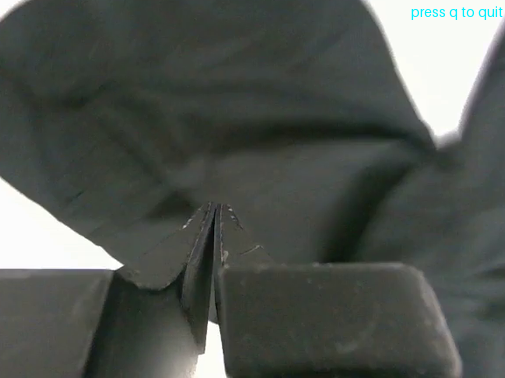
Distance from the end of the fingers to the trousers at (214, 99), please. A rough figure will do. 3 in
